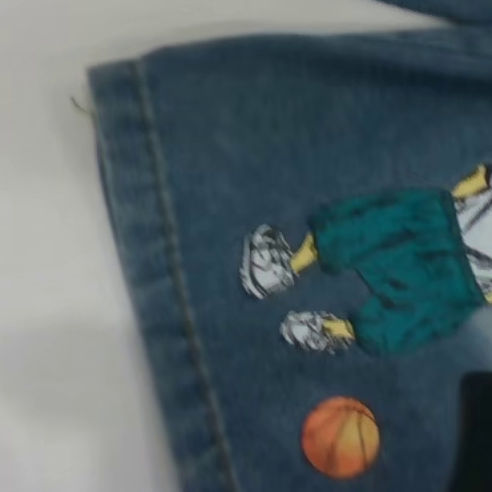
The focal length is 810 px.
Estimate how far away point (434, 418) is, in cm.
26.9
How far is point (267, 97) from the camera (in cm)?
27.6
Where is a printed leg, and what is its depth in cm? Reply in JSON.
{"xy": [459, 247], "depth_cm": 28.2}
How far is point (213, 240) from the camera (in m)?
0.27
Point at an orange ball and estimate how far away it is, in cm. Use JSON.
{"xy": [341, 436], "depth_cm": 26.2}
